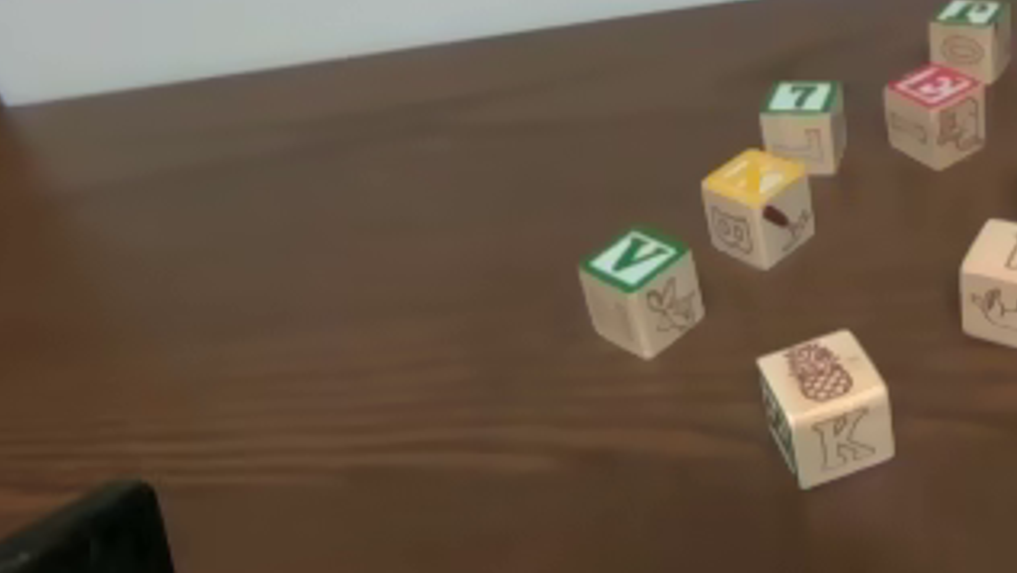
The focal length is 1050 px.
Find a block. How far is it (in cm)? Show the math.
Location: (825, 384)
Endpoints: (805, 341), (849, 473)
Apparent size = √((849 - 805)² + (473 - 341)²) = 139 px
Physical size ≈ 4.0 cm
Depth = focal length · physical size / apparent size = 1050 · 4.0 / 139 = 30.2 cm
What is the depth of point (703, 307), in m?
0.39
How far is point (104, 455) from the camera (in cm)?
38.0
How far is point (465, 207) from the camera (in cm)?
48.1
